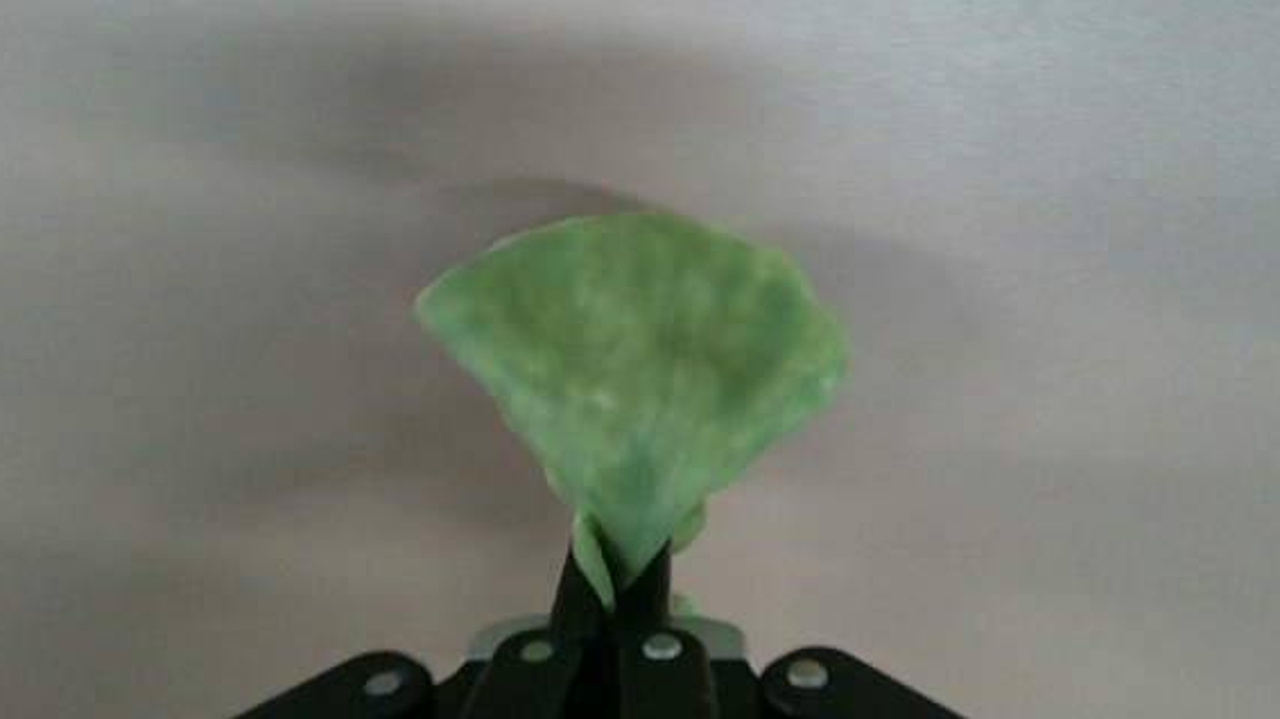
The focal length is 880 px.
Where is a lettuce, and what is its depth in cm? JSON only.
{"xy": [634, 374], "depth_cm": 16.1}
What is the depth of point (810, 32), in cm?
19.9
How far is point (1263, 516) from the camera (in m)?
0.22
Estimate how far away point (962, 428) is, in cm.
21.9
